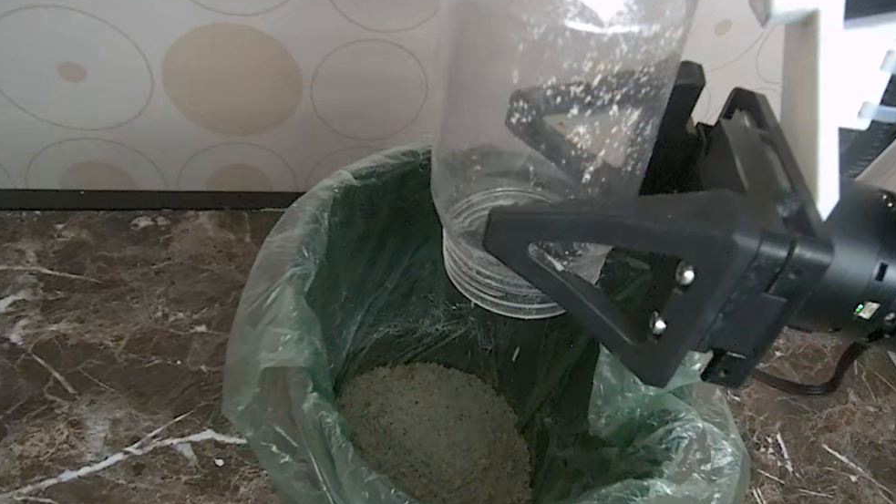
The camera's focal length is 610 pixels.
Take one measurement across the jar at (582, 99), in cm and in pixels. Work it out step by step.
True size ≈ 6.9 cm
Edges: (434, 90), (666, 105)
Size in pixels = √((666 - 434)² + (105 - 90)²) = 232 px
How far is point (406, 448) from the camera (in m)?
0.438
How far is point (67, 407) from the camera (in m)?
0.426
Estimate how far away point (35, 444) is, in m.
0.409
